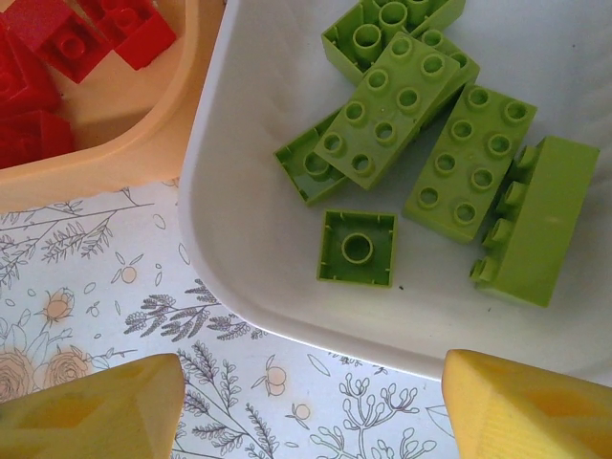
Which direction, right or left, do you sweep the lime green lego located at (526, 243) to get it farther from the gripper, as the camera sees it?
Right
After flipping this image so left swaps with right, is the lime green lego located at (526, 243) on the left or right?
Left
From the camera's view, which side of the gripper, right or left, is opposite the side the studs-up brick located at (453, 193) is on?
Left
